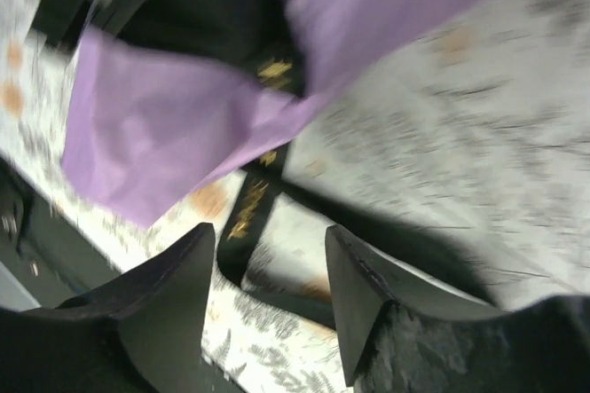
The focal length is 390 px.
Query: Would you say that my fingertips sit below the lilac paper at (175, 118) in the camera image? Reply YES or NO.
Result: YES
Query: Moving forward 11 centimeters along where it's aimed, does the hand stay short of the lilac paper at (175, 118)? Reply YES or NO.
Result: NO
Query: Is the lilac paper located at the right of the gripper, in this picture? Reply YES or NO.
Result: NO
